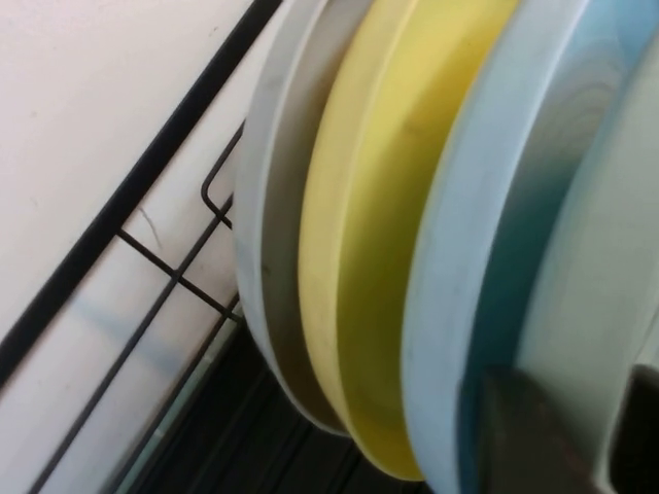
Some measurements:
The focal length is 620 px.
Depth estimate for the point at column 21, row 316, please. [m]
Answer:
0.310 meters
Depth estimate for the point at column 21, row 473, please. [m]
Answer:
0.357 meters
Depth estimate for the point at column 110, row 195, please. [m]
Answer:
0.318 meters
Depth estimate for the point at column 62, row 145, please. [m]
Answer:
0.291 meters
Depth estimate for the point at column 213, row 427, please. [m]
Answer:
0.380 meters
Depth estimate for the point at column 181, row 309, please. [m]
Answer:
0.385 meters
